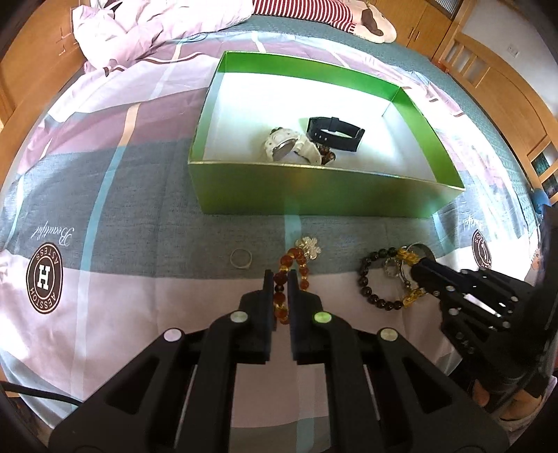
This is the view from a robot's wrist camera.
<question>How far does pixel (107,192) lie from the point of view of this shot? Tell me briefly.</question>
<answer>Looks like 0.178 m.</answer>
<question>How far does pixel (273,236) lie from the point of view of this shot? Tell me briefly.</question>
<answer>Looks like 0.190 m.</answer>
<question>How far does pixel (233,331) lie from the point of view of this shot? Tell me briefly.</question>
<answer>Looks like 0.067 m.</answer>
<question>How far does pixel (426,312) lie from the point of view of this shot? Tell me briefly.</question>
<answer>Looks like 0.181 m.</answer>
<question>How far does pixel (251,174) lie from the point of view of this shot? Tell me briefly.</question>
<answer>Looks like 0.141 m.</answer>
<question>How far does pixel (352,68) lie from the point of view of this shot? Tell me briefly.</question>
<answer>Looks like 0.411 m.</answer>
